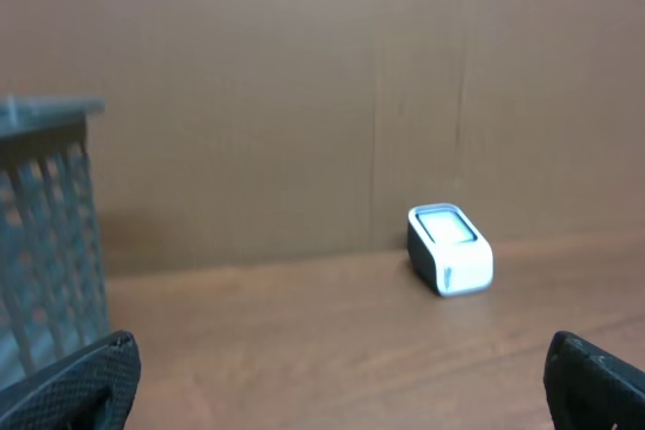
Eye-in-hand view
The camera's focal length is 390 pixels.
Euclidean distance to the grey basket at pixel (30, 315) from fingertips ... 26.3 cm.
